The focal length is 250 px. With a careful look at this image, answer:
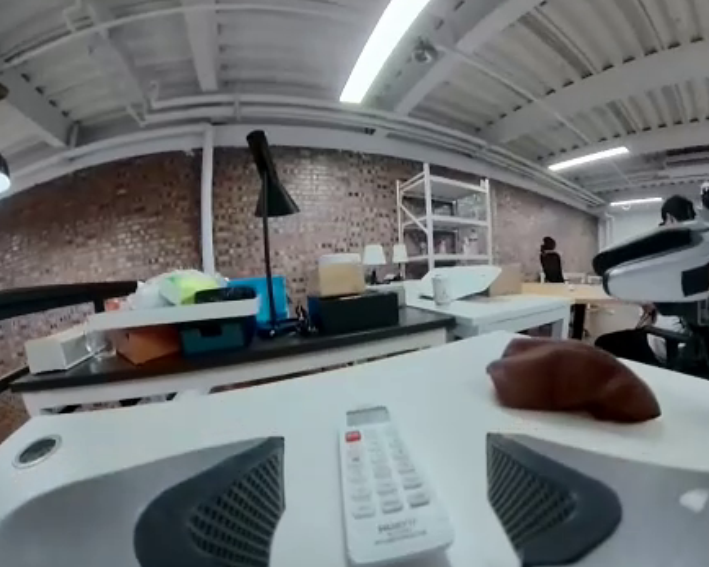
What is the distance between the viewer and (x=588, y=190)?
12.514ft

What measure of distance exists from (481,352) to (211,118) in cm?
317.6

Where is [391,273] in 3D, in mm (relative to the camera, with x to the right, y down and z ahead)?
(435, -122, 2934)

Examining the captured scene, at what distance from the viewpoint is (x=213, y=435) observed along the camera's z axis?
187mm

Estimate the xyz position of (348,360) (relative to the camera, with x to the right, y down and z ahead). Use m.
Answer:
(-0.015, 0.176, 0.552)

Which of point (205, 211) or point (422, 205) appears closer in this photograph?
point (205, 211)

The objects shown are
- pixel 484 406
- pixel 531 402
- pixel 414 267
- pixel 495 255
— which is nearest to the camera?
pixel 531 402

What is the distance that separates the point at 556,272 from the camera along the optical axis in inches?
94.78

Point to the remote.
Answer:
(389, 486)

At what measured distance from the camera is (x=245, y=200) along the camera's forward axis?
2.529 meters

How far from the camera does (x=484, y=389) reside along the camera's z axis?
0.774ft

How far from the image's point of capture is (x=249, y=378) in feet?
1.595

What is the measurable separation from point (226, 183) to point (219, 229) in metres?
0.491

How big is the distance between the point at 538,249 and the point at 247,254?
484.5 cm

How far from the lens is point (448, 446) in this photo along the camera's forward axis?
15.5 centimetres

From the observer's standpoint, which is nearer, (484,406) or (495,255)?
(484,406)

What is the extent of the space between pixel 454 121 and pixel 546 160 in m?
2.105

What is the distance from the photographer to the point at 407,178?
10.136 ft
